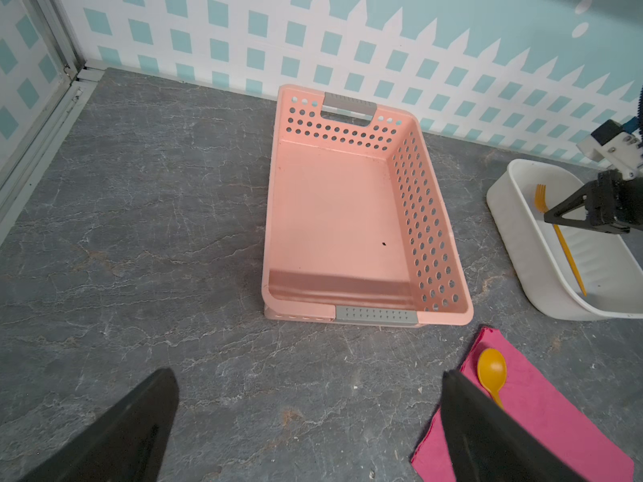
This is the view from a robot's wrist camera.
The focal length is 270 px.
Looking through the camera, pixel x=139, y=426 is about 75 mm away.
The extra depth of pixel x=602, y=112 over the salmon perforated basket at x=433, y=233 is 244 mm.
The camera depth at pixel x=67, y=375 is 230 mm.
The direct distance between the salmon perforated basket at x=433, y=233 and pixel x=414, y=243 works out to 37 mm.
The depth of pixel x=526, y=211 is 408 mm.
The vector from pixel x=67, y=375 to pixel x=433, y=363 has a length of 373 mm.
